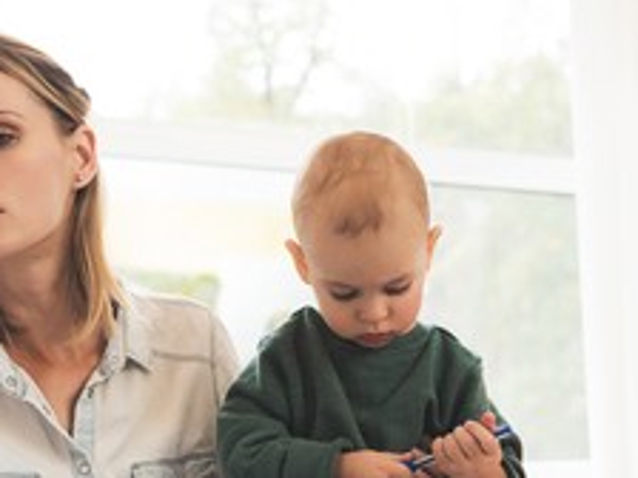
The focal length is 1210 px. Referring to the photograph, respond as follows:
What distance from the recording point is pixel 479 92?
9.54 ft

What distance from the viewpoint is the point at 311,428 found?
130 centimetres

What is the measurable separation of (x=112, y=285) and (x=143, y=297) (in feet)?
0.25

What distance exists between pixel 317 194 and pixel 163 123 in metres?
1.25

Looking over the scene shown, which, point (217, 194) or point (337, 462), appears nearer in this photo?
point (337, 462)

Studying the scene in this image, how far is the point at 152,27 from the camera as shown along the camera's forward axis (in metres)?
2.61

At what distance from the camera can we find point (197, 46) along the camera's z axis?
2.66 m

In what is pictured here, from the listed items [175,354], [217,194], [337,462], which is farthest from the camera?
[217,194]

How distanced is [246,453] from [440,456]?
21 cm

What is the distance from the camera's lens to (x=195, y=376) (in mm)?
1431

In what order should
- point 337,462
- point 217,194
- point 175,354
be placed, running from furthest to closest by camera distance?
point 217,194, point 175,354, point 337,462

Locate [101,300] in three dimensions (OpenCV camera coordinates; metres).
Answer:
(-0.26, 0.07, 1.42)

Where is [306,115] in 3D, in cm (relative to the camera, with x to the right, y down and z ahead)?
(-3, -28, 272)

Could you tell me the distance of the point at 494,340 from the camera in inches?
110

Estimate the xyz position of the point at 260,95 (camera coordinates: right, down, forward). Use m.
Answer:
(-0.13, -0.32, 2.70)

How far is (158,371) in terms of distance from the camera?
1.41 metres

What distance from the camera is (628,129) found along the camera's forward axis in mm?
2574

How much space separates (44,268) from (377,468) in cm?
48

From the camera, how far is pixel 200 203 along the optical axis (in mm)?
2585

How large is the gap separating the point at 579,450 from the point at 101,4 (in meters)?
1.48

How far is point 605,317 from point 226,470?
1406 millimetres

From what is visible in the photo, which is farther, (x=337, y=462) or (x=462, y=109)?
(x=462, y=109)
